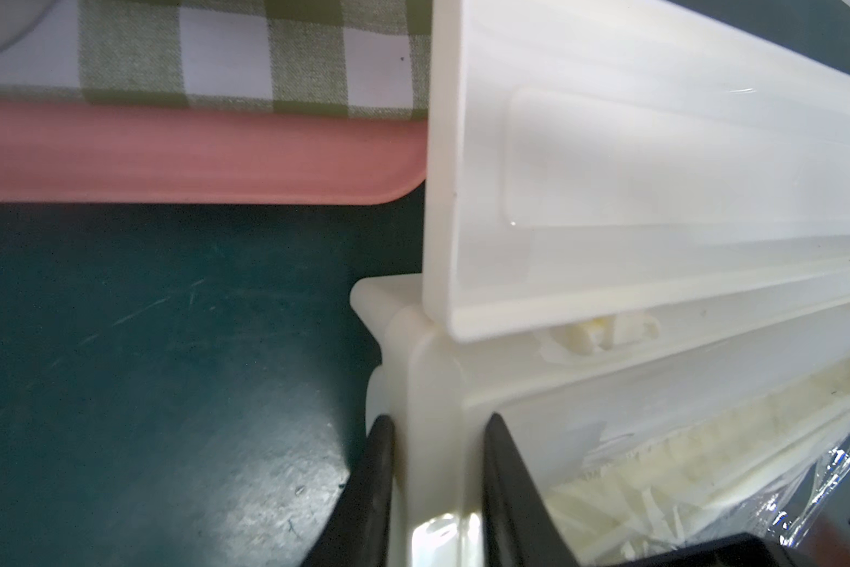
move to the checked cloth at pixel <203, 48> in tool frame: Left 2.7 inches, up 3.4 inches and forward 2.3 inches
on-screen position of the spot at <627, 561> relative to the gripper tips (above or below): Below
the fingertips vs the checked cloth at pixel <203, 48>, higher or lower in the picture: Lower
